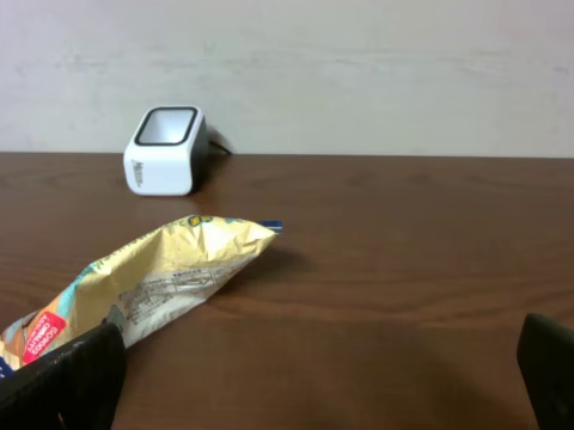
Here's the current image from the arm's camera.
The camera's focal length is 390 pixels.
(1) Tell me the distance from the viewpoint to point (423, 348). (Unit: centimetres)
Solution: ~28.6 centimetres.
(2) Tell me the distance from the viewpoint to point (565, 346). (Unit: centimetres)
Solution: ~7.4 centimetres.
(3) Tell me the distance from the viewpoint to point (270, 59). (Unit: centimetres)
Solution: ~55.1 centimetres.
(4) Tell me the distance from the viewpoint to point (90, 84). (Unit: centimetres)
Solution: ~61.1 centimetres.
(5) Tell me the distance from the viewpoint to point (450, 158). (Unit: centimetres)
Solution: ~56.8 centimetres.
